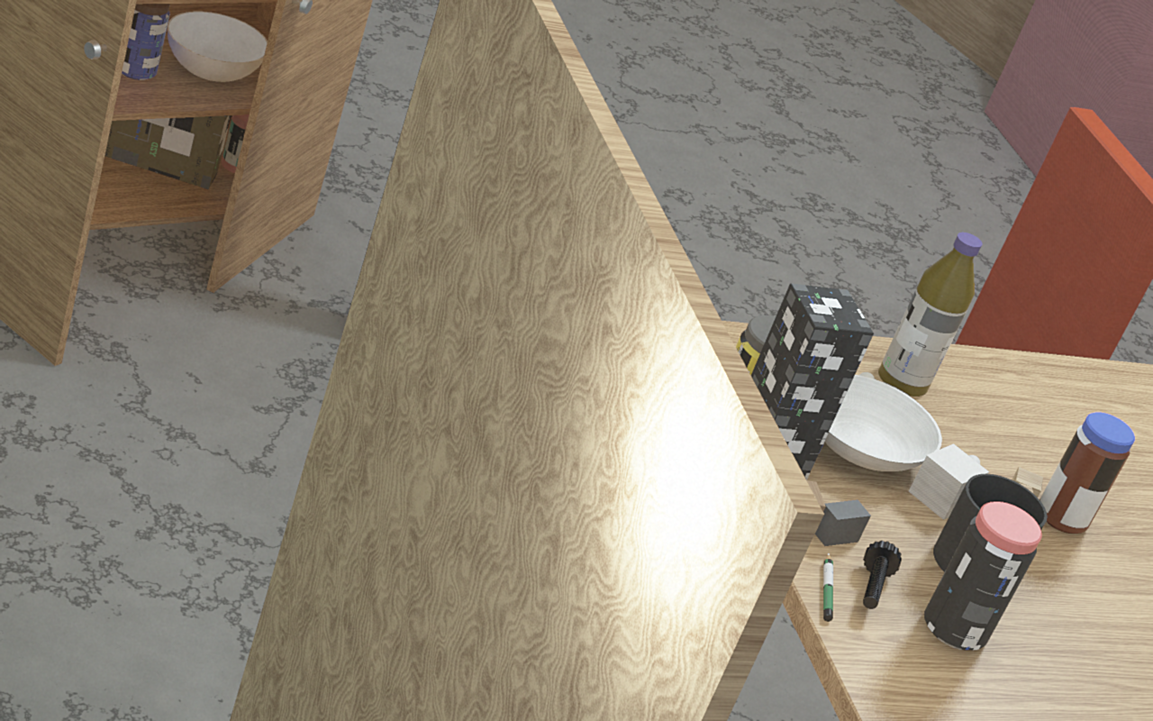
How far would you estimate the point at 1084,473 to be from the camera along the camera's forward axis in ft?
7.549

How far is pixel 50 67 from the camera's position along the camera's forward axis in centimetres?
313.9

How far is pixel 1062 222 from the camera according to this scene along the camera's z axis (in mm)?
3872

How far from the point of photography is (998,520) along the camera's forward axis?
2056mm

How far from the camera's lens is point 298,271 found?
3.776 meters

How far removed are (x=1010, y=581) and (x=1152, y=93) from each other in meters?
3.026

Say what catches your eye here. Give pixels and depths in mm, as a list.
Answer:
- bolt (879, 568): 2141 mm
- box (811, 365): 2173 mm

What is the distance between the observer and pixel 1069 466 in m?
2.313

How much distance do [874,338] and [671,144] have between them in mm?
2117

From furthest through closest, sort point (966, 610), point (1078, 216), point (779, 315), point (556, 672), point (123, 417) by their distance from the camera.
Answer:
point (1078, 216) → point (123, 417) → point (779, 315) → point (966, 610) → point (556, 672)

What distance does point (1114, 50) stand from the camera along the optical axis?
4.837 m

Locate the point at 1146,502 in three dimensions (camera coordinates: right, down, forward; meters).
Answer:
(0.664, 0.165, 2.455)

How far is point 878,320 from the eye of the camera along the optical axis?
4.273m

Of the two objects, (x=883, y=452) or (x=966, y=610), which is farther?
(x=883, y=452)

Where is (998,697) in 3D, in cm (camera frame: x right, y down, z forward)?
(41.5, 33.1, 207.0)

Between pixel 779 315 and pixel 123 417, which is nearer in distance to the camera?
pixel 779 315

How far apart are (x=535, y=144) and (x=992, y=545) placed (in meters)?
0.603

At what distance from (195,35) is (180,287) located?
19.77 inches
